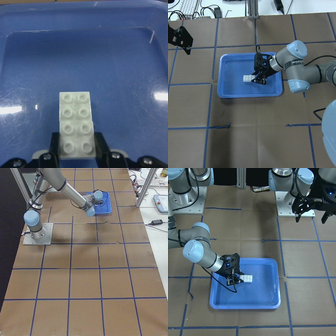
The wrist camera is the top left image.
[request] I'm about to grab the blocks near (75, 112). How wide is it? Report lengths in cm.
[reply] Roughly 3.2 cm
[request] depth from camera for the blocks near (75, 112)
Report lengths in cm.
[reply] Roughly 16.2 cm
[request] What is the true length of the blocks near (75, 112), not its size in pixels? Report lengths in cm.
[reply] Roughly 6.4 cm
